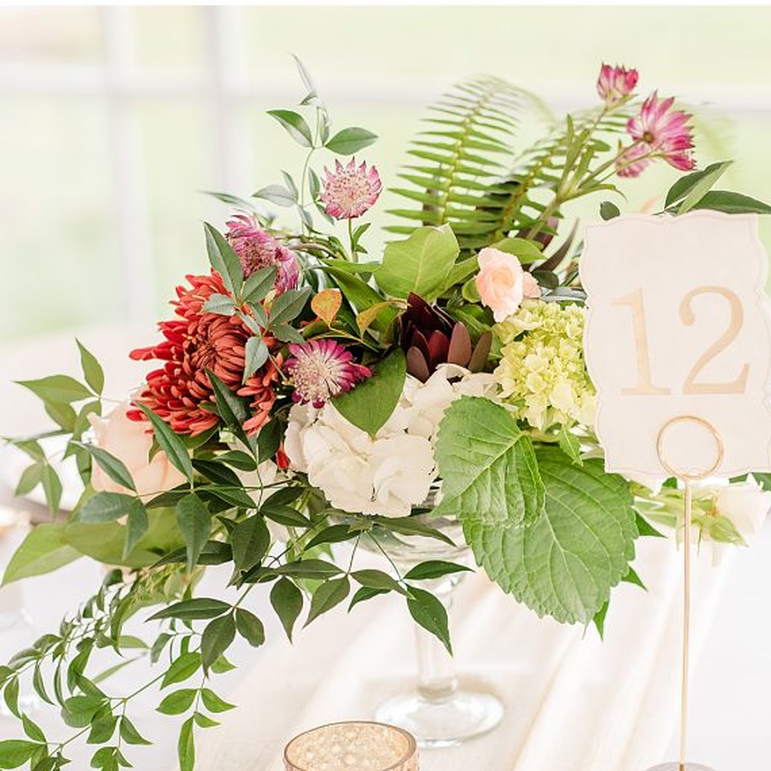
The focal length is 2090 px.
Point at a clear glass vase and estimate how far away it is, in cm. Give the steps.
Position in the image: (436, 666)
Edges: (430, 501), (447, 747)
Apparent span = √((447 - 430)² + (747 - 501)²) = 247 px
Physical span ≈ 15.3 cm
Distance = focal length × physical span / apparent span = 2090 × 15.3 / 247 = 129.5 cm
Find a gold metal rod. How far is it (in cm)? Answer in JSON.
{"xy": [686, 622], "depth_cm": 118.1}
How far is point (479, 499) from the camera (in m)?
1.113
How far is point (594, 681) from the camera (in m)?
1.339
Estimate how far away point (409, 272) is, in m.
1.139
